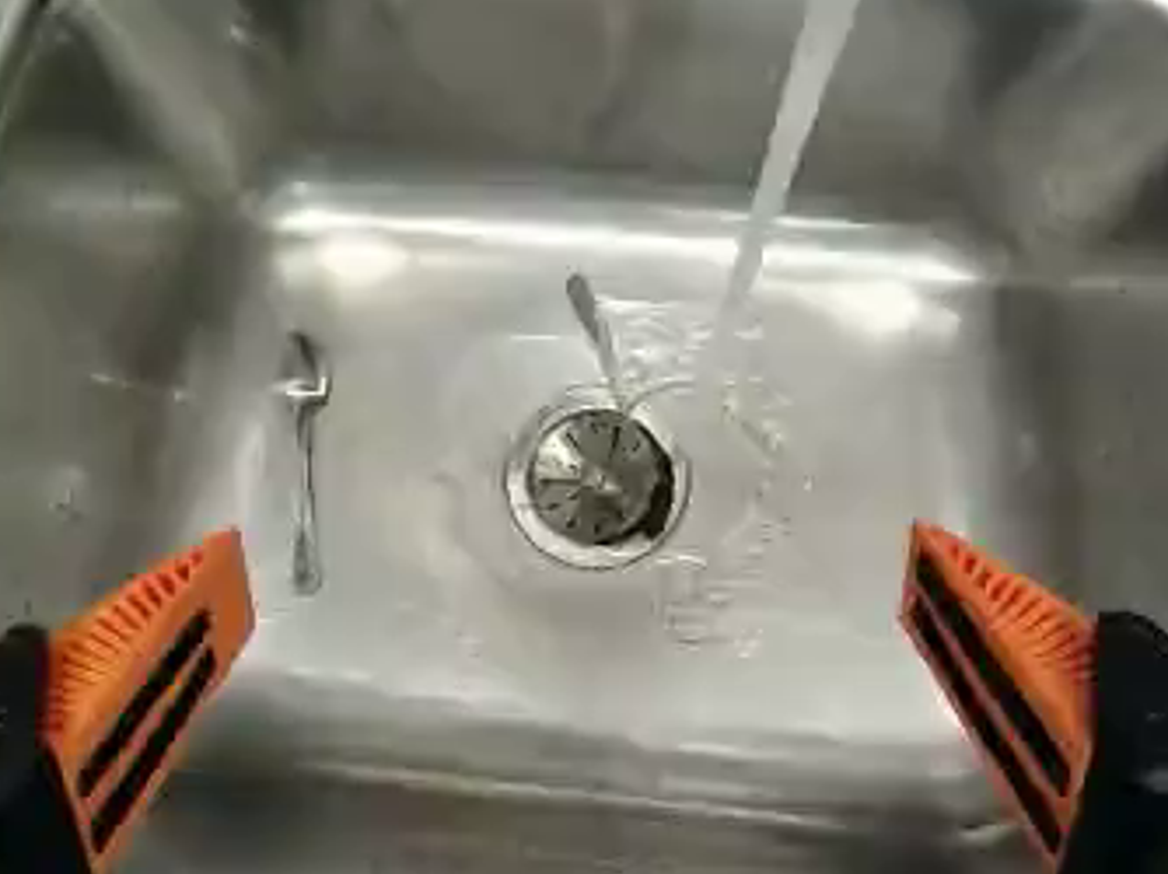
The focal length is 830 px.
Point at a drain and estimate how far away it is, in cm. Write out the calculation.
Pixel: (596, 480)
Endpoints: (533, 424), (651, 543)
Apparent size = sqrt((651 - 533)**2 + (543 - 424)**2) = 168 px
Physical size ~ 10.3 cm
Depth = focal length * physical size / apparent size = 830 * 10.3 / 168 = 50.9 cm
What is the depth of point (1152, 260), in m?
0.40
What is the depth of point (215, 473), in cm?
50.1
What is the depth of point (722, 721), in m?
0.46
